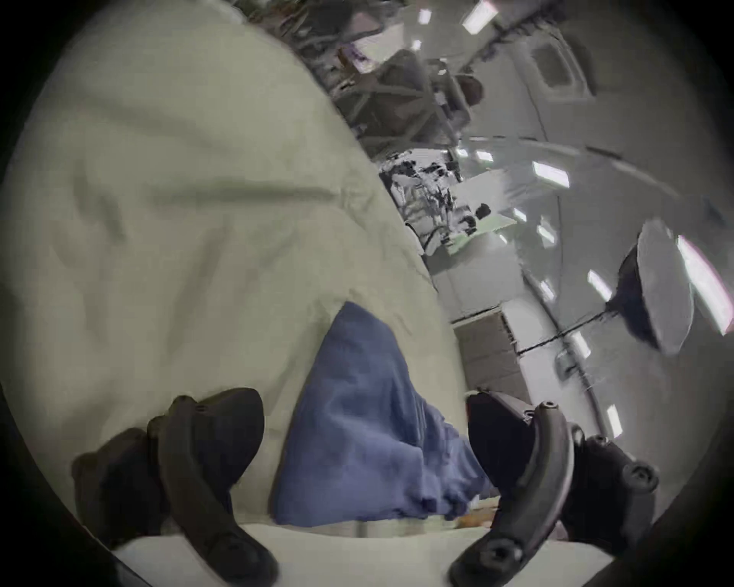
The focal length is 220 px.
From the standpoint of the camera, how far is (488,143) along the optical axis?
5.481m

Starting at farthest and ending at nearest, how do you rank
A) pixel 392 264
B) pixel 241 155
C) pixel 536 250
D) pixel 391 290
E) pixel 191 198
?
pixel 536 250, pixel 392 264, pixel 391 290, pixel 241 155, pixel 191 198

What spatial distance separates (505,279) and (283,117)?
12.288 ft

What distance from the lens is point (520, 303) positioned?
681.4cm

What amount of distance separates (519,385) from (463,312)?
2.795 m

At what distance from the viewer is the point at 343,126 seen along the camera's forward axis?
2.240 feet

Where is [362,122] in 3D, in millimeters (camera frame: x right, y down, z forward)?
(-25, -806, 820)

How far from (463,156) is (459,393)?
8.500 metres

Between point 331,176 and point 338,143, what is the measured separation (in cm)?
24.1

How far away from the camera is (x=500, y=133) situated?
5.160 meters

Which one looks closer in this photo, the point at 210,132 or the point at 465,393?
the point at 210,132

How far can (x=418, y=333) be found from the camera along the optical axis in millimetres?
442

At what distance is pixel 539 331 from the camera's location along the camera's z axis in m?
5.686

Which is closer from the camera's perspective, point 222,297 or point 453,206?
point 222,297

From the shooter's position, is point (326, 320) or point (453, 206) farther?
point (453, 206)

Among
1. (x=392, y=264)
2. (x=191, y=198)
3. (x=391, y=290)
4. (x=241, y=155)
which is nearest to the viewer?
(x=191, y=198)

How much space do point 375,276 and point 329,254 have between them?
11.7 centimetres

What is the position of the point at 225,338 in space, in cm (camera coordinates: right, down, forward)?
(-6.8, 2.1, 8.8)

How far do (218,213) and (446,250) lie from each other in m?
3.921

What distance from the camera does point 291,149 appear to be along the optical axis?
0.216 meters

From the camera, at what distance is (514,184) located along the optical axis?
184.20 inches

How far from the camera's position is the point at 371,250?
348mm

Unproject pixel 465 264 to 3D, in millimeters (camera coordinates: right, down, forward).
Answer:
(1527, -467, 3164)
